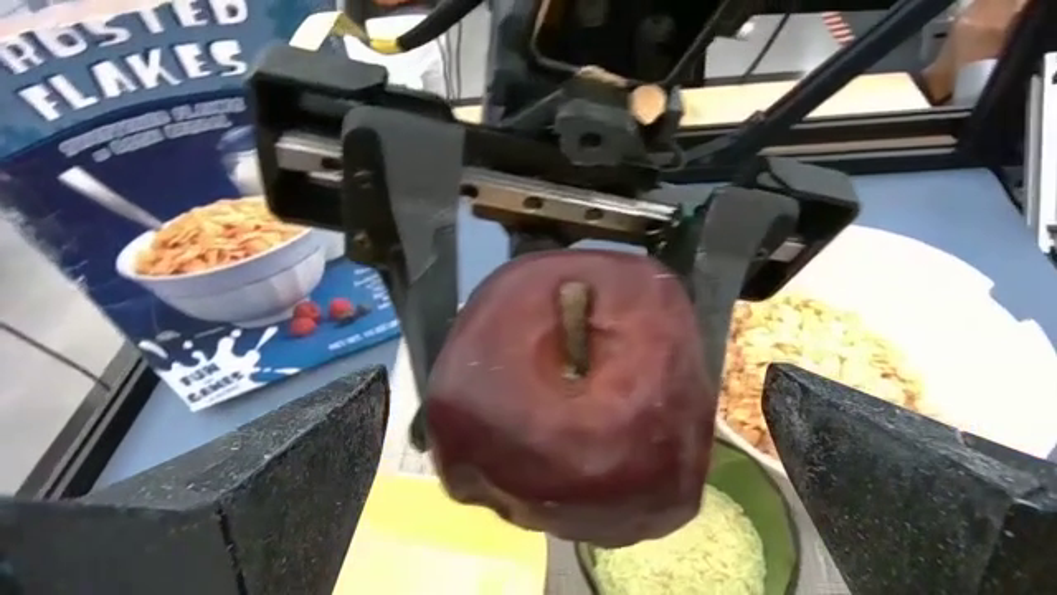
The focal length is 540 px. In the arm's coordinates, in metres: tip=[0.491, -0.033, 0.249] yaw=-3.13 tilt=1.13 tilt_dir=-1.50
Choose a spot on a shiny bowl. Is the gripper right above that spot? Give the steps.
Shiny bowl: at (739, 476)
Spot straight below the gripper: (582, 395)
Gap right in the image ≈ 0.064 m
Gap up in the image ≈ 0.049 m (as if seen from straight overhead; perspective puts the point's pixel below the landing spot)
Image right, in the arm's axes = (cos(yaw), sin(yaw)) = (cos(-3.13), sin(-3.13)) = (-1.000, -0.012)
Image up, in the arm's axes = (-sin(yaw), cos(yaw)) = (0.012, -1.000)
Move = gap right × image right + gap up × image up = 0.064 × (-1.000, -0.012) + 0.049 × (0.012, -1.000) = (-0.063, -0.050) m
Target = tip + move = (0.491, -0.033) + (-0.063, -0.050) = (0.428, -0.083) m
Distance to move = √((-0.063)² + (-0.050)²) = 0.080 m
Lined up (within 0.02 m)? 0.080 ≥ 0.02, so no
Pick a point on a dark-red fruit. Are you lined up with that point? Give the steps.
Dark-red fruit: at (570, 404)
Spot straight below the gripper: (582, 395)
Gap right in the image ≈ -0.002 m
Gap up in the image ≈ -0.010 m
Image right, in the arm's axes = (cos(yaw), sin(yaw)) = (cos(-3.13), sin(-3.13)) = (-1.000, -0.012)
Image up, in the arm's axes = (-sin(yaw), cos(yaw)) = (0.012, -1.000)
Move = gap right × image right + gap up × image up = -0.002 × (-1.000, -0.012) + (-0.010) × (0.012, -1.000) = (0.002, 0.010) m
Target = tip + move = (0.491, -0.033) + (0.002, 0.010) = (0.493, -0.023) m
Distance to move = √(0.002² + 0.010²) = 0.010 m
Lined up (within 0.02 m)? 0.010 < 0.02, so yes
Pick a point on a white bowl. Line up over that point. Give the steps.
White bowl: at (243, 295)
Spot straight below the gripper: (582, 395)
Gap right in the image ≈ -0.234 m
Gap up in the image ≈ 0.200 m
Image right, in the arm's axes = (cos(yaw), sin(yaw)) = (cos(-3.13), sin(-3.13)) = (-1.000, -0.012)
Image up, in the arm's axes = (-sin(yaw), cos(yaw)) = (0.012, -1.000)
Move = gap right × image right + gap up × image up = -0.234 × (-1.000, -0.012) + 0.200 × (0.012, -1.000) = (0.236, -0.197) m
Target = tip + move = (0.491, -0.033) + (0.236, -0.197) = (0.727, -0.230) m
Distance to move = √(0.236² + (-0.197)²) = 0.307 m
Already lined up (within 0.02 m)? 0.307 ≥ 0.02, so no
